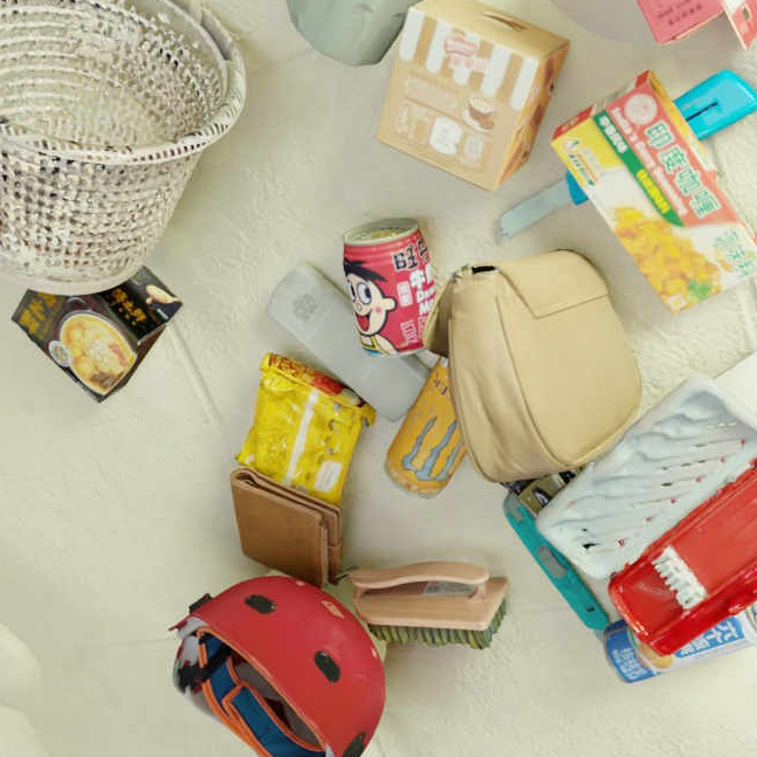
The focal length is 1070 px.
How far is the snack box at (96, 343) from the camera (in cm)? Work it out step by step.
Edges: (25, 292), (125, 385)
True span: about 12.3 cm
Span in pixels = sqrt((125 - 25)^2 + (385 - 292)^2) = 137 px
Depth = focal length * true span / span in pixels = 1070 * 12.3 / 137 = 96.1 cm
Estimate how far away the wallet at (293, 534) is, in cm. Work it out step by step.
Edges: (235, 469), (335, 583)
True span: about 13.9 cm
Span in pixels = sqrt((335 - 235)^2 + (583 - 469)^2) = 152 px
Depth = focal length * true span / span in pixels = 1070 * 13.9 / 152 = 97.8 cm
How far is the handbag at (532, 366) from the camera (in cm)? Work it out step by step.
Edges: (493, 262), (571, 469)
True span: about 15.2 cm
Span in pixels = sqrt((571 - 493)^2 + (469 - 262)^2) = 221 px
Depth = focal length * true span / span in pixels = 1070 * 15.2 / 221 = 73.6 cm
